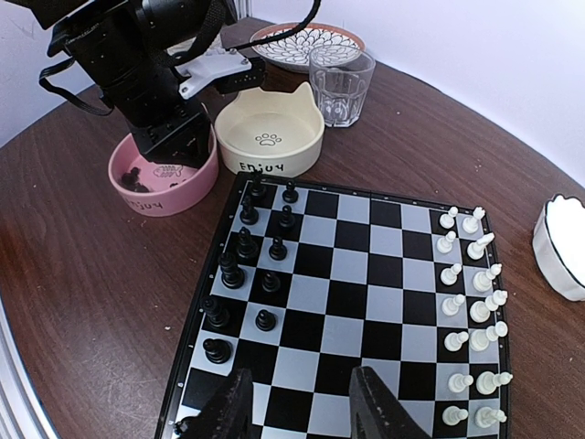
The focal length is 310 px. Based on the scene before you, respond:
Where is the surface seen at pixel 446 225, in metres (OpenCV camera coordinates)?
(0.151, 0.008, 0.290)

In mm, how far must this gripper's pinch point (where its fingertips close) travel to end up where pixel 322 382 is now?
135

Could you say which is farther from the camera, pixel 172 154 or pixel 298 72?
pixel 298 72

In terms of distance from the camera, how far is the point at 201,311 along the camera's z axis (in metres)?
0.237

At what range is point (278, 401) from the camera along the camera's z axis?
0.198 meters

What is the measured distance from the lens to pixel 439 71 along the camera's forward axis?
489 millimetres

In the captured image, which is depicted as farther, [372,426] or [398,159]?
[398,159]

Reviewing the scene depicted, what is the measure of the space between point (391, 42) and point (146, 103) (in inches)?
19.36

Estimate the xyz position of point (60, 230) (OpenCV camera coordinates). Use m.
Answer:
(-0.279, 0.015, 0.293)

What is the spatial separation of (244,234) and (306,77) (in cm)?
34.7

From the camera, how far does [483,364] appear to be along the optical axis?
0.690 ft

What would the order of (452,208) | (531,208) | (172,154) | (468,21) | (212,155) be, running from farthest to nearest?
(468,21) > (531,208) > (212,155) > (452,208) > (172,154)

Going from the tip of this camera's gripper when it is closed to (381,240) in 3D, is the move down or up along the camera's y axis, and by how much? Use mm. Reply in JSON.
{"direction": "up", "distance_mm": 32}

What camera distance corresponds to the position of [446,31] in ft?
1.408

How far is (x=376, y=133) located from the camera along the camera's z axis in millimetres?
400

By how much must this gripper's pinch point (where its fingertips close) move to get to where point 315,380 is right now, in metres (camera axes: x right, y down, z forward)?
(0.012, 0.066, 0.116)

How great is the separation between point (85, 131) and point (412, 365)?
52.8cm

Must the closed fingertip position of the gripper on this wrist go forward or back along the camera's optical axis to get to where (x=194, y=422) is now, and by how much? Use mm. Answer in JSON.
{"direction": "back", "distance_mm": 31}

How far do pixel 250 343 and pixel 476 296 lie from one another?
204 millimetres

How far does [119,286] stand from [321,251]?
0.196 meters

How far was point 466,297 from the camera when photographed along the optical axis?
0.812 ft

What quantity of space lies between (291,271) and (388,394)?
0.627ft

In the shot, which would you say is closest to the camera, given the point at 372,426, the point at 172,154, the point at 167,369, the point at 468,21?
the point at 372,426

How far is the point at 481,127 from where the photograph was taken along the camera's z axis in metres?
0.432

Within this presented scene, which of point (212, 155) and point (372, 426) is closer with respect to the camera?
point (372, 426)

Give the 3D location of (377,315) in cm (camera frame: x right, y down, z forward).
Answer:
(6.6, 8.0, 23.9)

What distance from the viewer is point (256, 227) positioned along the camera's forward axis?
0.286 meters
